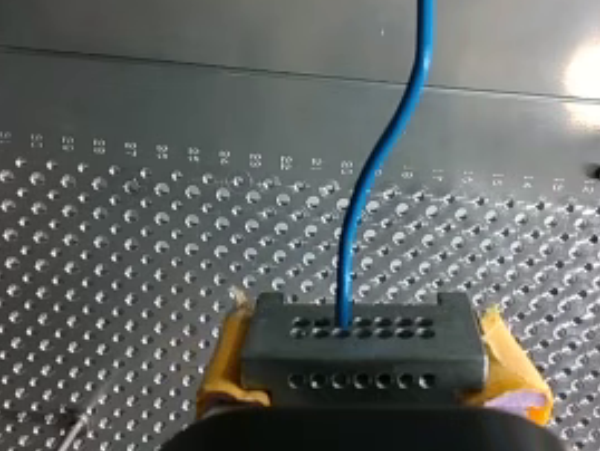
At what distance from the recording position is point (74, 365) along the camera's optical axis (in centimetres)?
49.3

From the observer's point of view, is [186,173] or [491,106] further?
[186,173]

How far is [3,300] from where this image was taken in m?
0.48

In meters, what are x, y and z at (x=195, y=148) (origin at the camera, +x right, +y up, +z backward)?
(-0.067, 0.050, -0.442)

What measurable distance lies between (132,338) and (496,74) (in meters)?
0.30

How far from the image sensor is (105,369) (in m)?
0.49

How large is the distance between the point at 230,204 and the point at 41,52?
14.8 centimetres

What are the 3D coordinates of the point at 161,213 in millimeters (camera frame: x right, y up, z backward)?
(-92, 8, -456)

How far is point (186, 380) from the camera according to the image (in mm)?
494

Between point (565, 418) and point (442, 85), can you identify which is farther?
point (565, 418)

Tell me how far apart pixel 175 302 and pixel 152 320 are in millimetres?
21

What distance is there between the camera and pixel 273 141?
1.433ft

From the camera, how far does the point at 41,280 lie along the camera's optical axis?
1.560 feet

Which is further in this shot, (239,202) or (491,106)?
(239,202)

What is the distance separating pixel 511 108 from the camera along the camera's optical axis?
420mm

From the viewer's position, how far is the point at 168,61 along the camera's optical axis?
428mm

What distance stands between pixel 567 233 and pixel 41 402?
15.47 inches

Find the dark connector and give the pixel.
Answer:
[366, 336]
